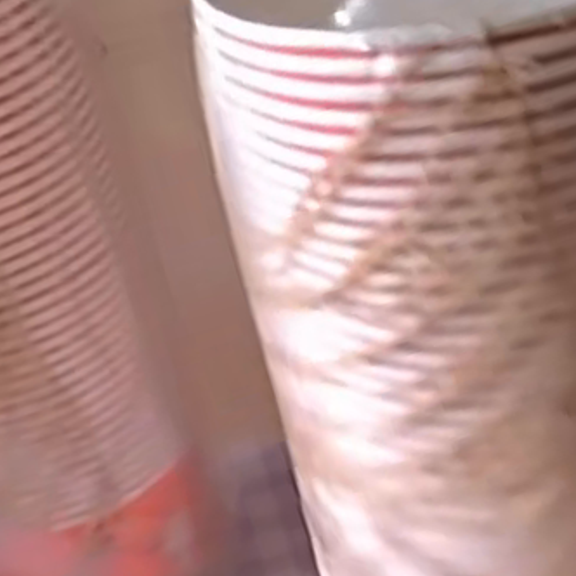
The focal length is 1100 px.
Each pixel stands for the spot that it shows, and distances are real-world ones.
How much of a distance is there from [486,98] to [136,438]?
1.148 feet

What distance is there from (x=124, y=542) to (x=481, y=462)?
33.4 cm

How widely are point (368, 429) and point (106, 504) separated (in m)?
0.276

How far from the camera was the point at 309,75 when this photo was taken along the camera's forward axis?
0.321 meters

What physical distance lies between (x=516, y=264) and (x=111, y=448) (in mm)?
325

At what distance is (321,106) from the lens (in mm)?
324

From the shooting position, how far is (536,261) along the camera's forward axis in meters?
0.332

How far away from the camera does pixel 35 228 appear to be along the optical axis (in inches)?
20.48

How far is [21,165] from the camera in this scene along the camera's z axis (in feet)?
1.674

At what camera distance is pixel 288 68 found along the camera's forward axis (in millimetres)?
324

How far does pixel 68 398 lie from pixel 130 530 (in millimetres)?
121

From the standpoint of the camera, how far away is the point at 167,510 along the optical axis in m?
0.663

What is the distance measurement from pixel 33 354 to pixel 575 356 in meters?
0.300

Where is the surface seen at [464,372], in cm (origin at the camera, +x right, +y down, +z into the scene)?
(5.8, 2.8, 35.8)

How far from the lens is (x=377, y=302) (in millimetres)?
355

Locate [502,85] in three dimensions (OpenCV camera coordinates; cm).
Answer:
(6.0, -5.6, 30.4)

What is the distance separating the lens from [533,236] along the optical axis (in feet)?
1.074

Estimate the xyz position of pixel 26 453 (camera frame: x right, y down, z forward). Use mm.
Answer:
(-132, 85, 578)
